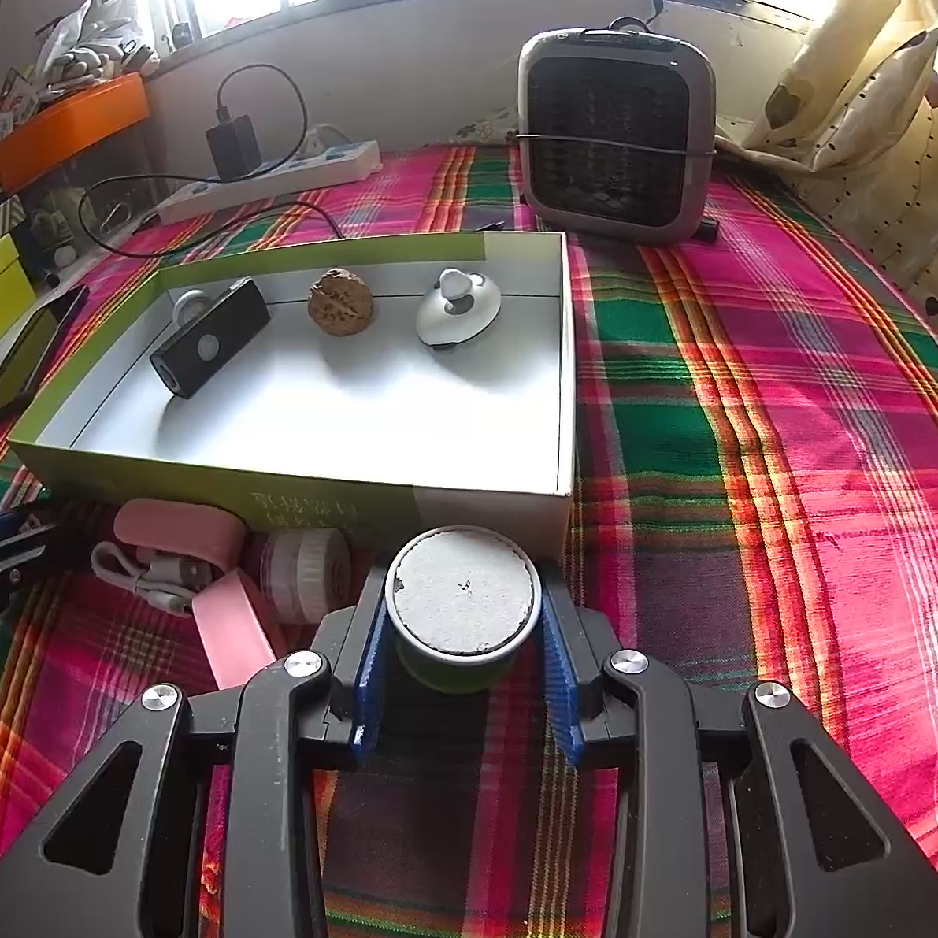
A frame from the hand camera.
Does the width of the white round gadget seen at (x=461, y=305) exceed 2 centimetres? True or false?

True.

